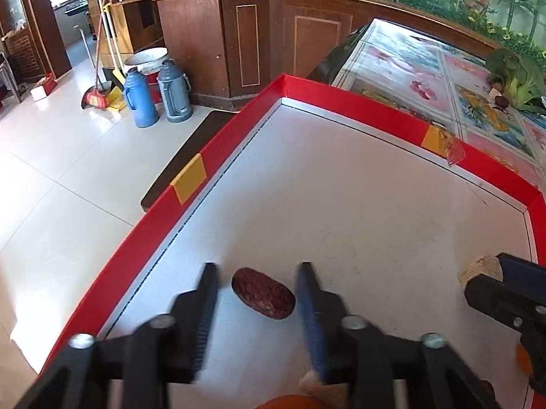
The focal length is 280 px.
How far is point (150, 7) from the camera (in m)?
1.38
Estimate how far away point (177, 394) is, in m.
0.09
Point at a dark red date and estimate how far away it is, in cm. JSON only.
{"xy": [263, 299], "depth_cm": 10.4}
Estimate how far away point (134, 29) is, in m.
1.40
